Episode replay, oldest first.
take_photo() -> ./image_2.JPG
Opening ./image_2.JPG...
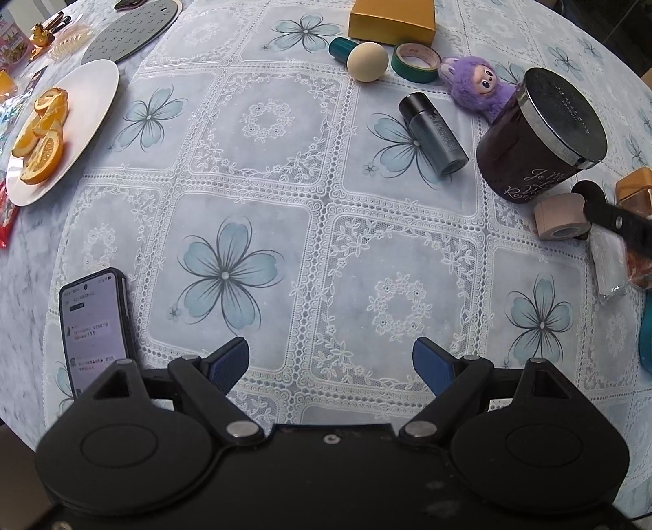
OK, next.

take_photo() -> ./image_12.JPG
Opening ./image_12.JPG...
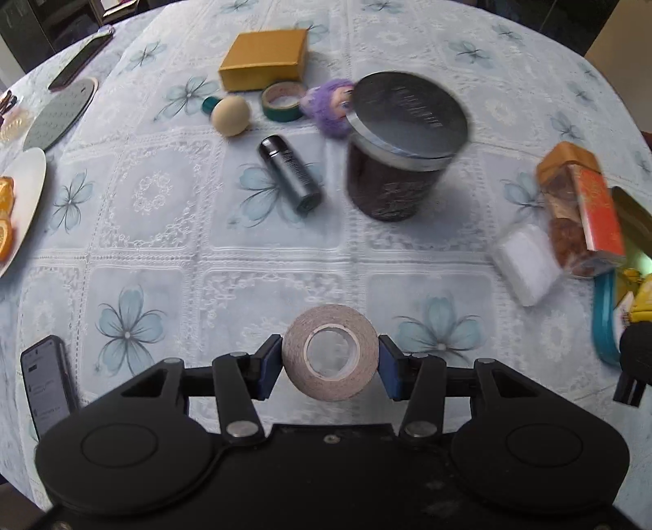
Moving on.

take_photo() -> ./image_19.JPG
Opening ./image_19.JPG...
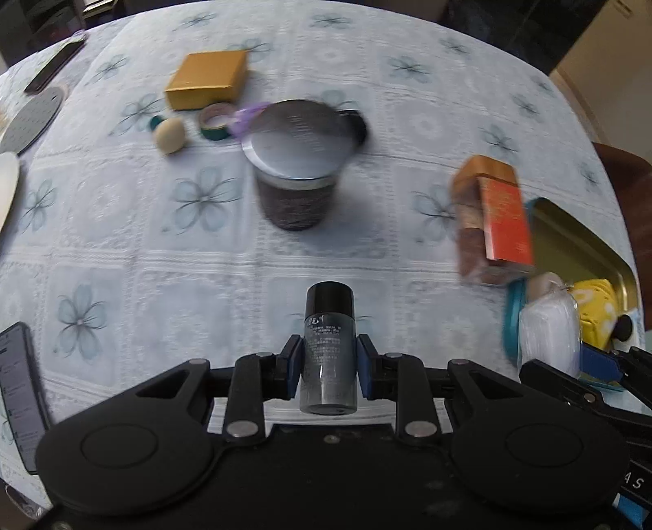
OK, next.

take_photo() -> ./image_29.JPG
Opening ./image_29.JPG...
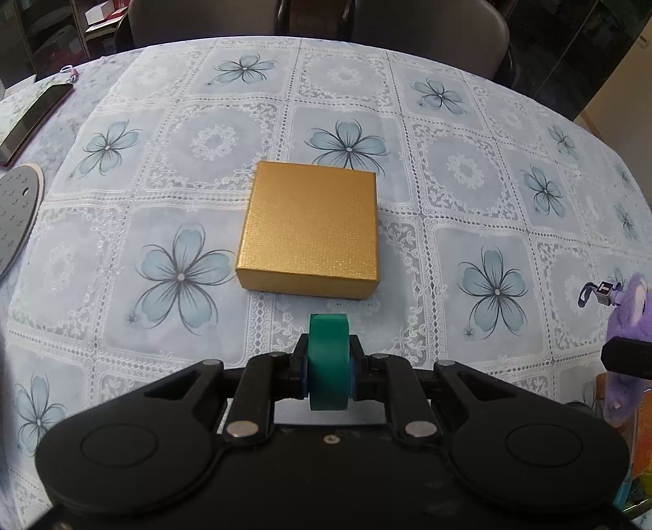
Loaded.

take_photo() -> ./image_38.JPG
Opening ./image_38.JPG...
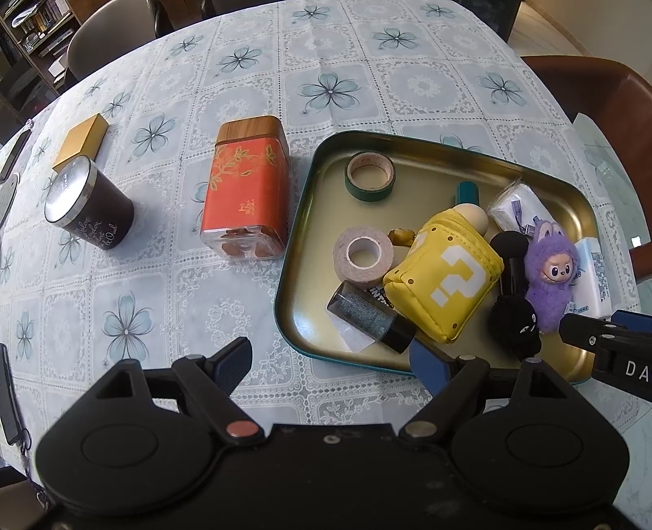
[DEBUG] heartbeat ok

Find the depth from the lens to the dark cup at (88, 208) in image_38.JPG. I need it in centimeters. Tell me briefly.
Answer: Roughly 22.4 cm from the viewpoint.
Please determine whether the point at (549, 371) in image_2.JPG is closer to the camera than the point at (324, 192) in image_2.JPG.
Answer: yes
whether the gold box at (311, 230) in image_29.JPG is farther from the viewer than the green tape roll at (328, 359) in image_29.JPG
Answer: yes
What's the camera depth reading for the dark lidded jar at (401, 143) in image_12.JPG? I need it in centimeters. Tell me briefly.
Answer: Looks like 15.5 cm.
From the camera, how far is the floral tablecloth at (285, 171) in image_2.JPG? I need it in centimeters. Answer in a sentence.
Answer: I'd say 21.9 cm.
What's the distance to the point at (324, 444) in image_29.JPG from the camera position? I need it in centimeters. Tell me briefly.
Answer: Roughly 5.7 cm.
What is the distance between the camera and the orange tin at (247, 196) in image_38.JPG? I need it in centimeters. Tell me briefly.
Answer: Roughly 22.1 cm from the viewpoint.
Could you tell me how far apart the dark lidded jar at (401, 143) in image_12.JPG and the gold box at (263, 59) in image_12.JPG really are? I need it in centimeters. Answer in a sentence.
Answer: It's about 20.5 cm.
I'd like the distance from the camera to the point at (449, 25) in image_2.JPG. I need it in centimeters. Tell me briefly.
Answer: Somewhere near 26.6 cm.
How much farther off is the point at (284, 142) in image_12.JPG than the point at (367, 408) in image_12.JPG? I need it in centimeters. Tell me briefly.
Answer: Around 3.3 cm, I think.
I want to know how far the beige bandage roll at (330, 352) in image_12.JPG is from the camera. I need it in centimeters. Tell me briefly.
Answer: Maybe 20.8 cm.
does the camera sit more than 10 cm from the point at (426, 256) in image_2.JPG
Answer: yes
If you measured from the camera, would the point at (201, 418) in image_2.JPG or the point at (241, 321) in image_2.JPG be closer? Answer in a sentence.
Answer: It looks like the point at (201, 418) in image_2.JPG is nearer.
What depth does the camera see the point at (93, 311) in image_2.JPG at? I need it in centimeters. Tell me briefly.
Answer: Estimated at 18.1 cm.
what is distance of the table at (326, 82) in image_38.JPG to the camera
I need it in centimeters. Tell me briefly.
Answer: Maybe 33.9 cm.
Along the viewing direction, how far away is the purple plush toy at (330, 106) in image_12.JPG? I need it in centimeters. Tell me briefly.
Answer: Depth: 23.6 cm.
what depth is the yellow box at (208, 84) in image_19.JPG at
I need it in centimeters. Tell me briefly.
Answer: 27.6 cm, roughly.
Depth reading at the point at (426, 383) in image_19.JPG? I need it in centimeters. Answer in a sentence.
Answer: The camera is 8.4 cm from the point at (426, 383) in image_19.JPG.
